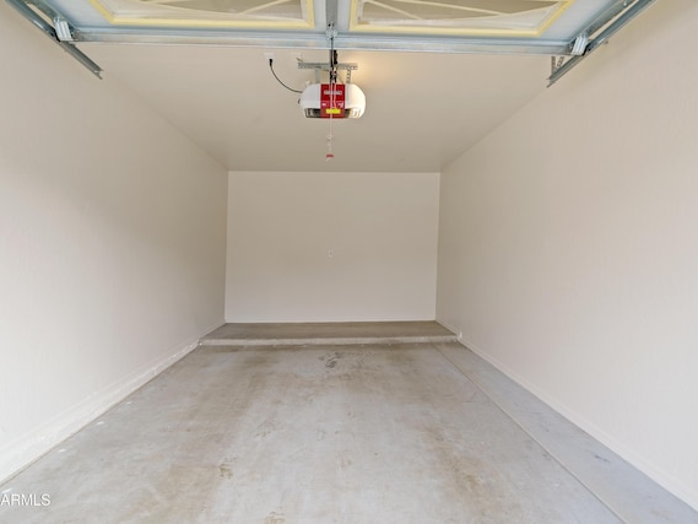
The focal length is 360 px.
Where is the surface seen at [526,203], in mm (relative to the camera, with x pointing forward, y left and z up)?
(3044, -1510, 499)

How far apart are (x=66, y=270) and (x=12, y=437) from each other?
932 millimetres

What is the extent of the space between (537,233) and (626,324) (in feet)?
3.47

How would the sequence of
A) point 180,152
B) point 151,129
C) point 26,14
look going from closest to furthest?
point 26,14 → point 151,129 → point 180,152

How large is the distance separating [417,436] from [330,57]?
238cm

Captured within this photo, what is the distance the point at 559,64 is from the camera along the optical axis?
232cm

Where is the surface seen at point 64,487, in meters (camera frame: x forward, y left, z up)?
(1.76, 1.36, -1.08)

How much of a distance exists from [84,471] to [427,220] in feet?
16.6

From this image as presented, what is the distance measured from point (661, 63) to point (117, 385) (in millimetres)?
3962

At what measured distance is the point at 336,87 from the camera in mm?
2298

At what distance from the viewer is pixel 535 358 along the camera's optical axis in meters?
2.88

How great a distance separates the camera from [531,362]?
294cm

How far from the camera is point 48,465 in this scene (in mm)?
1933

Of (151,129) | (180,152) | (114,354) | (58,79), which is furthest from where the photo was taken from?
(180,152)

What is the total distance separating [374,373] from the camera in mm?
3481

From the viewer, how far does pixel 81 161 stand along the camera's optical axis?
7.82 ft

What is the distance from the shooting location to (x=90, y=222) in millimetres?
2480

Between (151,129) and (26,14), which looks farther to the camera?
(151,129)

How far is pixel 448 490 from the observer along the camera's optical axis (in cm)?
175

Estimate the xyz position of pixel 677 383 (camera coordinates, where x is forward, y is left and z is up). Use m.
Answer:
(1.67, -1.54, -0.57)

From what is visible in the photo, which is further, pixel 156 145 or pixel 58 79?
pixel 156 145

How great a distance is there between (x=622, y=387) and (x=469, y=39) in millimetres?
2077

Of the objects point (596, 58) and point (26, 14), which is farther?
point (596, 58)
